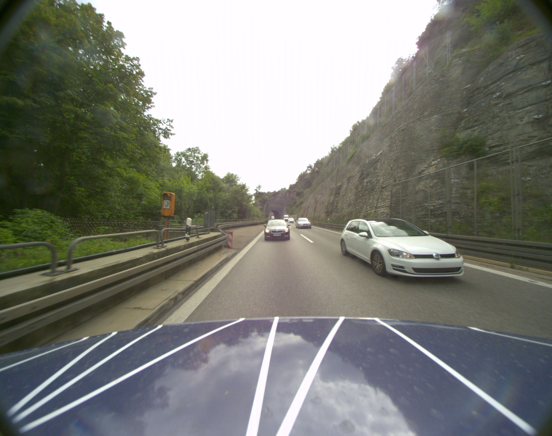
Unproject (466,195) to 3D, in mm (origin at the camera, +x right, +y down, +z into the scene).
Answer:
(10292, -1305, 10505)

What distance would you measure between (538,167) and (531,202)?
87.1 inches

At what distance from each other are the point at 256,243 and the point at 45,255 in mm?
9568

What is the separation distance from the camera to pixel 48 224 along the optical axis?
16.7 feet

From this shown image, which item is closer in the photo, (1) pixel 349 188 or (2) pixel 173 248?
(2) pixel 173 248

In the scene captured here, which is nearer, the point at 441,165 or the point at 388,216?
the point at 441,165

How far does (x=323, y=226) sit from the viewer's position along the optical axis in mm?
28260

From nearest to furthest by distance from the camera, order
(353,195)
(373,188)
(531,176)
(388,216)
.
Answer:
(531,176) < (388,216) < (373,188) < (353,195)

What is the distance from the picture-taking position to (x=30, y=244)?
4496mm

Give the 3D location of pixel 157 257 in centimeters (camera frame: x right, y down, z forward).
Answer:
(-260, 80, 421)

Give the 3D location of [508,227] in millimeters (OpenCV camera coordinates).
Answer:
(9039, 267, 7575)

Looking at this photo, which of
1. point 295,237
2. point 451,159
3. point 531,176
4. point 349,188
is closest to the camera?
point 531,176

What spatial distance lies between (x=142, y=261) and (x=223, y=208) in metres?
32.1

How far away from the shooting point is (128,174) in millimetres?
14621

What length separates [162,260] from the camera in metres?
4.25

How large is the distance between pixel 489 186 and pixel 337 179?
2288cm

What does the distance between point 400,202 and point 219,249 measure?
1244 centimetres

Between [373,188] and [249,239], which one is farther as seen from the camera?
[373,188]

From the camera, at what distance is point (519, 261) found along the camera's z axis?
539cm

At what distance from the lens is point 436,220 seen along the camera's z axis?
36.7 ft

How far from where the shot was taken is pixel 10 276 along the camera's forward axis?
3444 mm

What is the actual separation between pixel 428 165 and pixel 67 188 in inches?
762

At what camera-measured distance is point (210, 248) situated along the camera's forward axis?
21.8 feet
